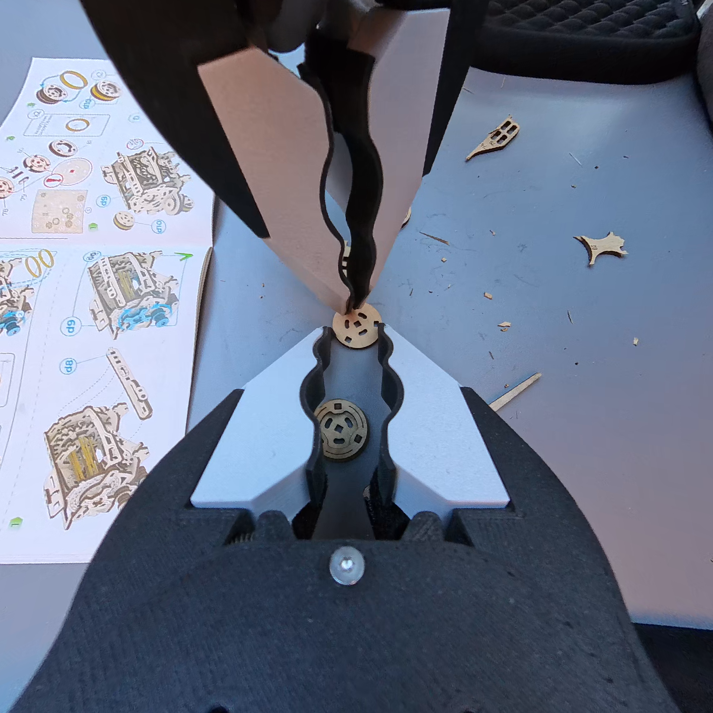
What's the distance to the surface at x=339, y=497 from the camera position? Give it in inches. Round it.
The distance from the camera to the surface at x=339, y=497 comes out to 5 inches.

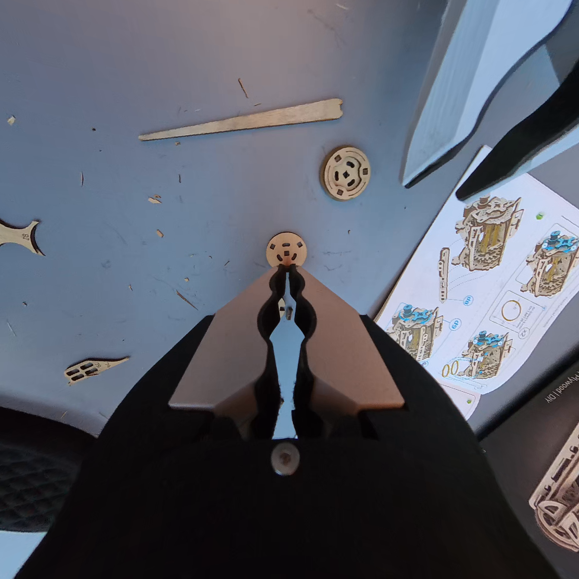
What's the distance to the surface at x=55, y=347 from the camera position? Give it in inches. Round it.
The distance from the camera to the surface at x=55, y=347 comes out to 7 inches.

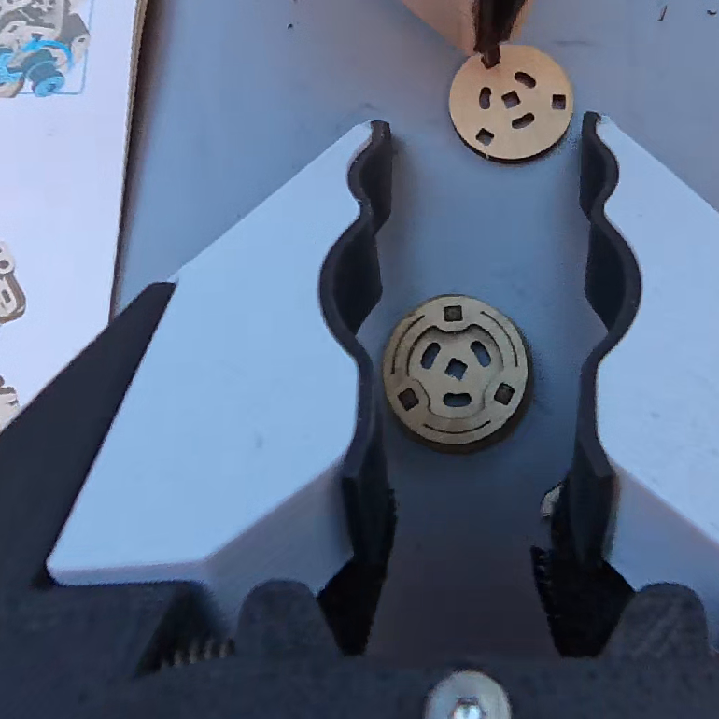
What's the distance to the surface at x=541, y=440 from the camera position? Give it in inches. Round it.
The distance from the camera to the surface at x=541, y=440 comes out to 6 inches.

